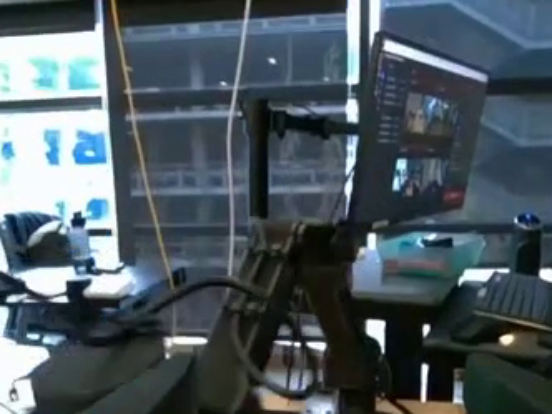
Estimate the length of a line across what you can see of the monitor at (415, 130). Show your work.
True size ≈ 36.3 cm
Opposite edges: (397, 220), (431, 51)
Size in the image = √((431 - 397)² + (220 - 51)²) = 172 px
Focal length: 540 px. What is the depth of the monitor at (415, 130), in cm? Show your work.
Depth = focal length · true size / size in the image = 540 · 36.3 / 172 = 114.0 cm
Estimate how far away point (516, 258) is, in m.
2.48
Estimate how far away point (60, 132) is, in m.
3.61
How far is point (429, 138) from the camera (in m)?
1.24
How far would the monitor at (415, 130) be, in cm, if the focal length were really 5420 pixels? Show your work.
Depth = focal length · true size / size in the image = 5420 · 36.3 / 172 = 1143.9 cm
